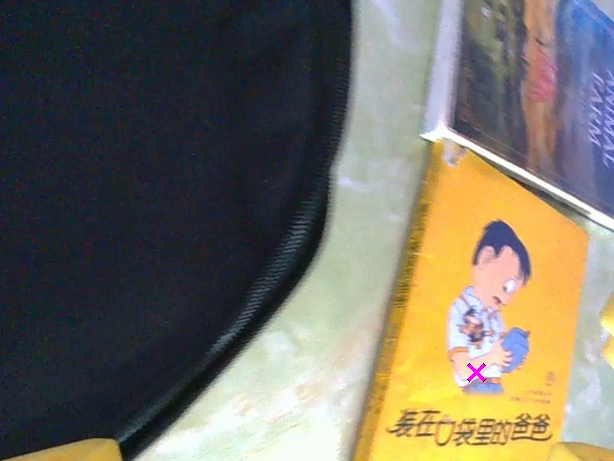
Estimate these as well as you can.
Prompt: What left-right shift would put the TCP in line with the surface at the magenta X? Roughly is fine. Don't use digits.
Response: right eighty-one millimetres

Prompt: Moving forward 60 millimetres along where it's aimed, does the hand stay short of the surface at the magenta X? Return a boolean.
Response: true

